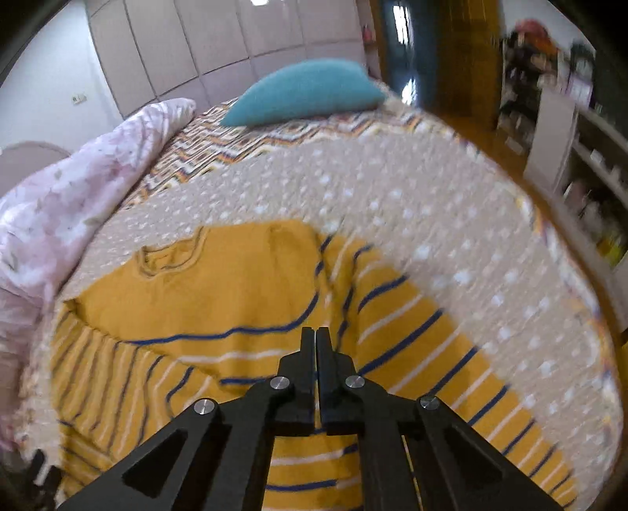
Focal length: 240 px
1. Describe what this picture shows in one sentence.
A mustard-yellow long-sleeved top with dark blue and white stripes lies spread on a patterned bed cover, with a teal pillow behind it and a black gripper in the foreground.
2. How much distance separates the camera from the sweater at pixel 219,310? Roughly is fine. Reply in plain English.
20cm or so.
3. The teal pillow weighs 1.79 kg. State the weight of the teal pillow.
1.79 kg
4. The spot at pixel 329,209 closer than the spot at pixel 425,390? Write 1 for yes and 0 for no.
0
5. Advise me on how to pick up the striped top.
Pinch a fabric edge and lift gently.
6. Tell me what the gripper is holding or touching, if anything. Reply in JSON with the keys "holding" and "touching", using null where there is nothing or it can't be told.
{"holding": null, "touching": null}
